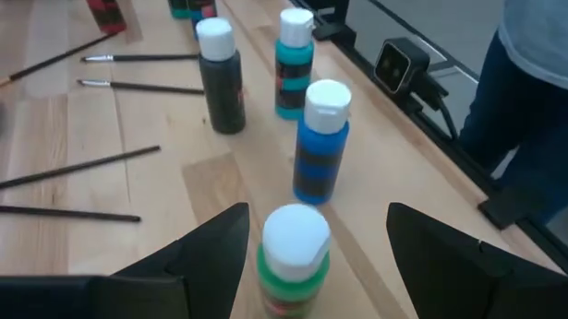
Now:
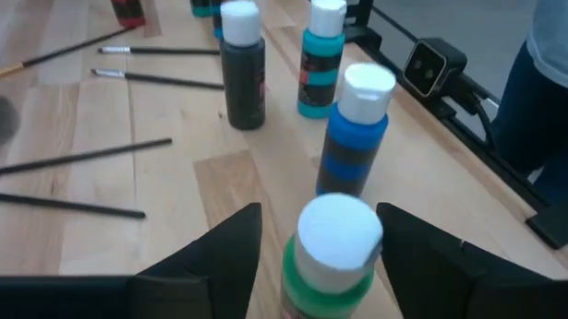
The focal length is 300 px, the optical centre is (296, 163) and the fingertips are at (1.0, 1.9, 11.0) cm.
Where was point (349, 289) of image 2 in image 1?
[308, 279]
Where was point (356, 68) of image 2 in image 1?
[317, 85]
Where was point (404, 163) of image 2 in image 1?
[372, 159]
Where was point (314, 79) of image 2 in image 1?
[288, 85]
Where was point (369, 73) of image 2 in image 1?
[328, 89]
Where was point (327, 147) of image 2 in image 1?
[298, 152]
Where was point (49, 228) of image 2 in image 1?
[54, 234]
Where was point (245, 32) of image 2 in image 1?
[220, 49]
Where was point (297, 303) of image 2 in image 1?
[272, 292]
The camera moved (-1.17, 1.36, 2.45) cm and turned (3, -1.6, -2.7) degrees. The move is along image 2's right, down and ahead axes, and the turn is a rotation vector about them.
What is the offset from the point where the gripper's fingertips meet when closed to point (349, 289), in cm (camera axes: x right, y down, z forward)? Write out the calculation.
In image 1: (308, 279)
Lens distortion: small
Corrected for the turn = (308, 279) rotated by (-3, 1.6, 2.7) degrees = (311, 298)
Shift in x = 311 − 349 = -38 px
Pixels from centre = 311 − 296 = 15 px
Depth = (focal length × move right − pixels from centre × move ahead) / shift = (300 × (-1.17) − 15 × 2.45) / (-38) = (-351 − 36.75) / (-38) = -387.75 / (-38) = 10.2 cm
Right of the camera = (x − centre x) × depth / focal length = (349 − 296) × 10.2 / 300 = 1.8 cm
Down from the camera = (y − centre y) × depth / focal length = (289 − 163) × 10.2 / 300 = 4.3 cm
Offset = (right, down, depth) − fingertips = (1.8, 4.3, 10.2) − (1.0, 1.9, 11.0) = (0.8, 2.4, -0.8) cm
If I closed now, would that point be between the fingertips? no
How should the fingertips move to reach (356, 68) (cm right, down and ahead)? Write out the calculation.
In image 1: (317, 85)
Lens distortion: small
Corrected for the turn = (317, 85) rotated by (-3, 1.6, 2.7) degrees = (328, 103)
Shift in y = 103 − 68 = 35 px
Pixels from centre = 103 − 163 = -60 px
Depth = (focal length × move down − pixels from centre × move ahead) / shift = (300 × 1.36 − (-60) × 2.45) / 35 = (408 − (-147)) / 35 = 555 / 35 = 15.9 cm
Right of the camera = (x − centre x) × depth / focal length = (356 − 296) × 15.9 / 300 = 3.2 cm
Down from the camera = (y − centre y) × depth / focal length = (68 − 163) × 15.9 / 300 = -5.0 cm
Offset = (right, down, depth) − fingertips = (3.2, -5.0, 15.9) − (1.0, 1.9, 11.0) = (2.2, -6.9, 4.9) cm
If I closed now, would that point be between the fingertips? no
